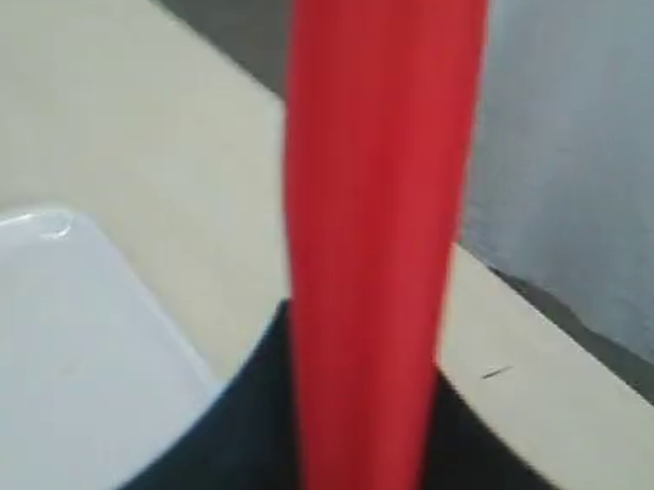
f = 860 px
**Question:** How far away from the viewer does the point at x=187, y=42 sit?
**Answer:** 70.1cm

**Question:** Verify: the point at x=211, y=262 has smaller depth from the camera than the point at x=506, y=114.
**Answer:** yes

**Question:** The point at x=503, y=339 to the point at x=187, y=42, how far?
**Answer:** 35.5cm

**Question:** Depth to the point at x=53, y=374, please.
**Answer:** 43.0cm

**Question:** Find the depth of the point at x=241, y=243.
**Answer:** 53.8cm

